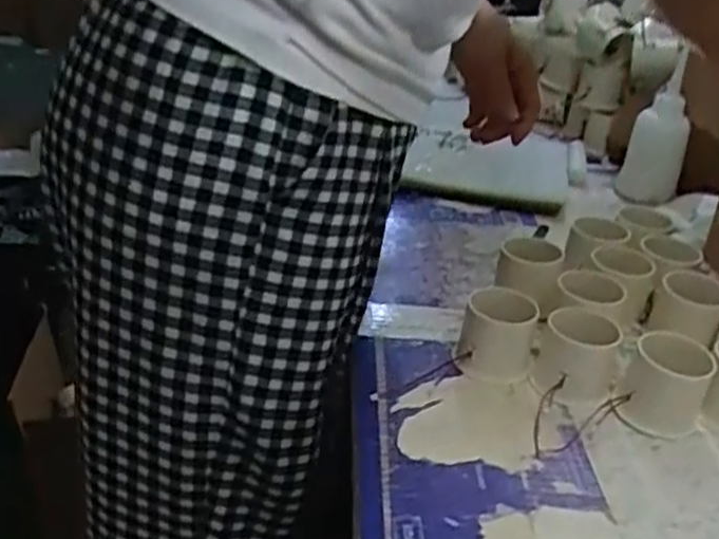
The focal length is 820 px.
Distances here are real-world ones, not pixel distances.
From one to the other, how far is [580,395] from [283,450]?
21.4 centimetres

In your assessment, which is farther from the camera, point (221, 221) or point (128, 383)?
point (128, 383)

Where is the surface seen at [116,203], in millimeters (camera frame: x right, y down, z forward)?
(-160, -43, 537)

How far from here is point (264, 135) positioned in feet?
1.65

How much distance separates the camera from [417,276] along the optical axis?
0.71 meters

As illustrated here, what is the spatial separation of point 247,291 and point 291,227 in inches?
2.02

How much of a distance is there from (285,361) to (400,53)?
227 mm

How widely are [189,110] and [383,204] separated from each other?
16.1 cm

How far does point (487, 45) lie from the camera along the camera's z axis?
729mm

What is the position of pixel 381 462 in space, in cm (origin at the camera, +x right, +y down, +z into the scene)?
(1.4, 11.8, 50.1)

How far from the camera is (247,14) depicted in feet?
1.49

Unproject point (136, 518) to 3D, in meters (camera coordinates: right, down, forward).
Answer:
(-0.173, 0.193, 0.634)

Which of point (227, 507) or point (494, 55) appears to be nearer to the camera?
point (227, 507)

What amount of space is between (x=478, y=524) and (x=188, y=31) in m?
0.33

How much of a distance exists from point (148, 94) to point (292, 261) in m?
0.14

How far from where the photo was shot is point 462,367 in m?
0.59

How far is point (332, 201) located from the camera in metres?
0.54

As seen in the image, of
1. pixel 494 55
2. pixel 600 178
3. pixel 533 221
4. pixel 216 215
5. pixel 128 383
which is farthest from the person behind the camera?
pixel 600 178

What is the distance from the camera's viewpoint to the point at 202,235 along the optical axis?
52.9 centimetres

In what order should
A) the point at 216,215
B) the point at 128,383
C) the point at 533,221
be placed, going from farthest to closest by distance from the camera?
the point at 533,221 → the point at 128,383 → the point at 216,215

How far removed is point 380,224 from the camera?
60.1 centimetres

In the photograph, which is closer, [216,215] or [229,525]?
[216,215]

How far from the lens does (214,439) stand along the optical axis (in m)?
0.59
